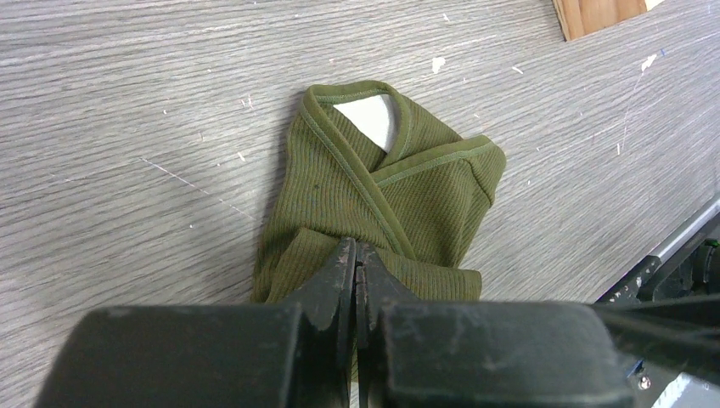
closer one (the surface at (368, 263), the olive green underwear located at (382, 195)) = the surface at (368, 263)
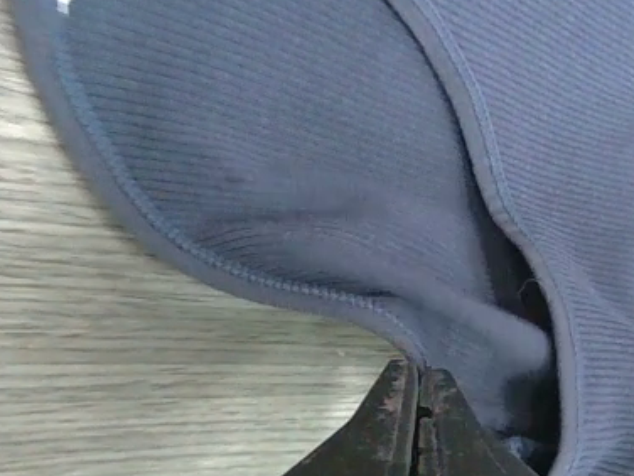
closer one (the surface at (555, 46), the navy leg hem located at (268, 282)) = the navy leg hem located at (268, 282)
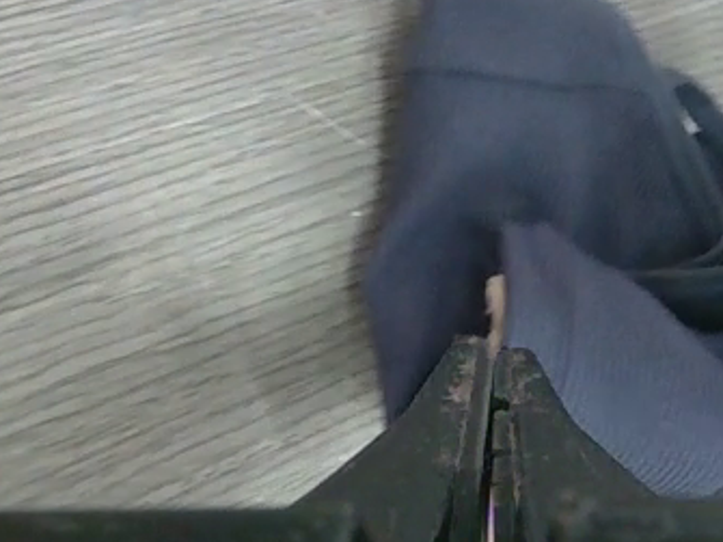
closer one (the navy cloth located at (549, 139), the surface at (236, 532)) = the surface at (236, 532)
